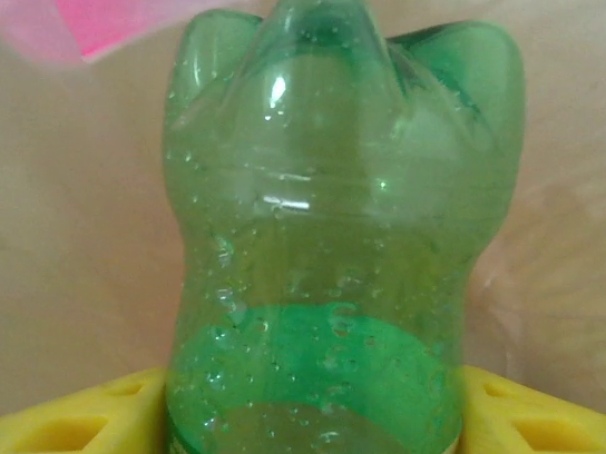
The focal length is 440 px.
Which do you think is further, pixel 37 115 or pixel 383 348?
pixel 37 115

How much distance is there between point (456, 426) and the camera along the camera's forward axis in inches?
2.93

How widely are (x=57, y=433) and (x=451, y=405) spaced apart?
6.6 centimetres

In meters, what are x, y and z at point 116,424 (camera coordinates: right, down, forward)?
(-0.029, 0.031, 0.068)

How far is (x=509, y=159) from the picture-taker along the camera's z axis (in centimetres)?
14.9

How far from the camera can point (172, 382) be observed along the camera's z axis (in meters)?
0.079

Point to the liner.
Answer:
(586,276)

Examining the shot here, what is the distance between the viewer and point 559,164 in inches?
5.66

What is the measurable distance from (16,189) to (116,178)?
0.093 feet

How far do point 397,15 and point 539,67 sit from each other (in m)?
0.043

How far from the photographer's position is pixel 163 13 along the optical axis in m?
0.107

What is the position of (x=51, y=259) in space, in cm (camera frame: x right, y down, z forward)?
(-8.0, 1.1, 14.0)

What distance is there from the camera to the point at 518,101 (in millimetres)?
131

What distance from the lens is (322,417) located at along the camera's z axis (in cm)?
6.8

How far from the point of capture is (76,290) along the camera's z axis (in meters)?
0.157

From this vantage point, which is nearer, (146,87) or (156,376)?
(156,376)

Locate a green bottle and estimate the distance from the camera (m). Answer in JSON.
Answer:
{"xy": [324, 265], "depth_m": 0.073}

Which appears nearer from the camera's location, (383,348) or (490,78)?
(383,348)

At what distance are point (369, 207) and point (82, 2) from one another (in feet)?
0.256
